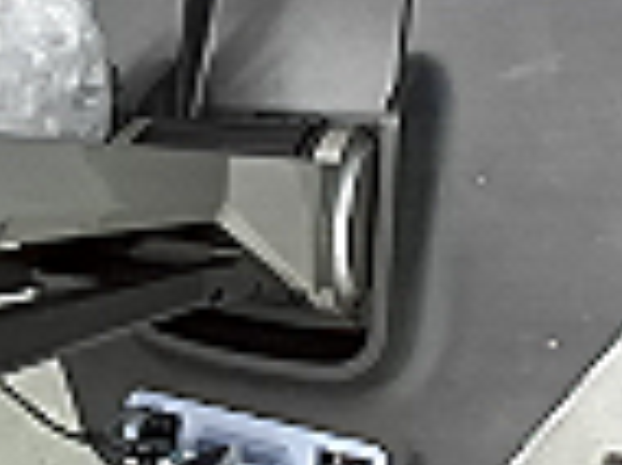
**Please report the distance between the lens and the spot at pixel x=553, y=121.**
0.357 metres.

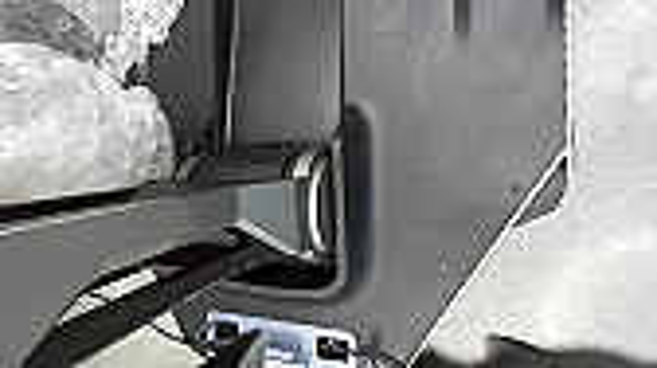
**Please report the distance between the lens and the spot at pixel x=334, y=127.**
0.439 metres.

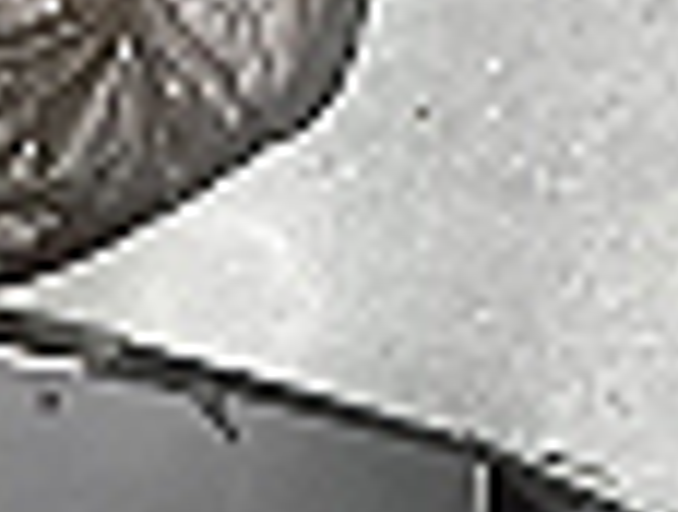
**Please report the distance between the lens and the spot at pixel x=350, y=315.**
0.851 metres.

